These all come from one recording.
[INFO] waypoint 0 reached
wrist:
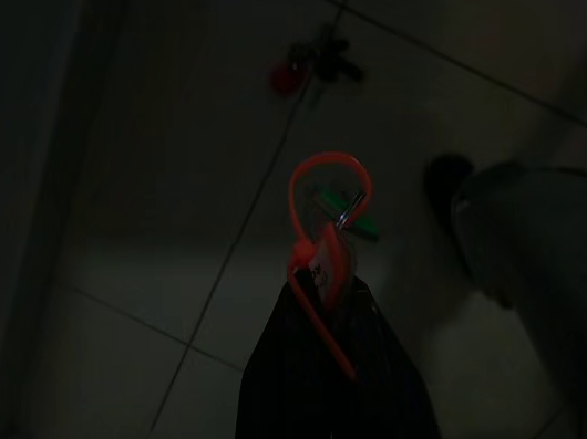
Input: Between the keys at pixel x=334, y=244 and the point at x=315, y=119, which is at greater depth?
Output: The point at x=315, y=119.
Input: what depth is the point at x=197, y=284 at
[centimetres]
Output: 75.9 centimetres.
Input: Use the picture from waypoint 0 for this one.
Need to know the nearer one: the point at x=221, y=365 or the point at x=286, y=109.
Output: The point at x=286, y=109.
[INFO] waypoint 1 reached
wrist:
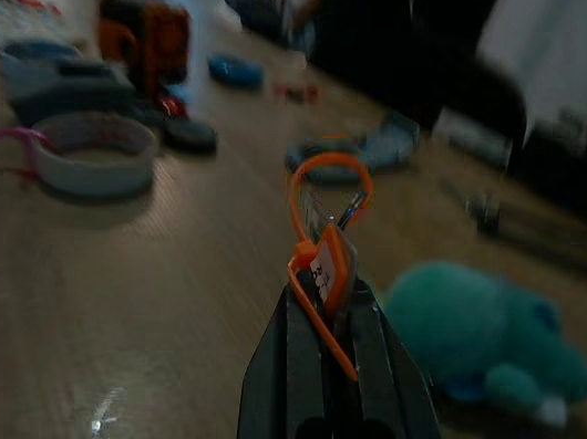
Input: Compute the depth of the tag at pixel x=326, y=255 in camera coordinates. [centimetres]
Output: 8.9 centimetres.
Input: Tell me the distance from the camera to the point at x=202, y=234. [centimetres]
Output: 29.3 centimetres.
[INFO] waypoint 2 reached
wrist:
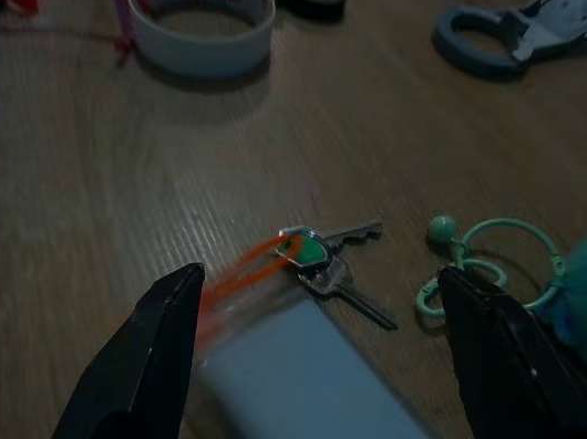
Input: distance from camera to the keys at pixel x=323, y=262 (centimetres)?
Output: 18.8 centimetres.
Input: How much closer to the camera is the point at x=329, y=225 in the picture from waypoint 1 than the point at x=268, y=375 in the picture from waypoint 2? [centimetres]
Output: 6.6 centimetres.
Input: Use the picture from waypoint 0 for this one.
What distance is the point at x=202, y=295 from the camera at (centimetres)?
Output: 76.4 centimetres.
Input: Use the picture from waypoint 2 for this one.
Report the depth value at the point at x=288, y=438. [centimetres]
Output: 14.6 centimetres.
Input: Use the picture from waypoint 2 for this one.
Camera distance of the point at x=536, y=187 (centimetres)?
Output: 23.9 centimetres.
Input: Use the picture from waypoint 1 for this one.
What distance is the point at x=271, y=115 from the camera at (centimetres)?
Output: 49.6 centimetres.
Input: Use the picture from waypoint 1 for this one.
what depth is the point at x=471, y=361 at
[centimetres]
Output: 20.3 centimetres.
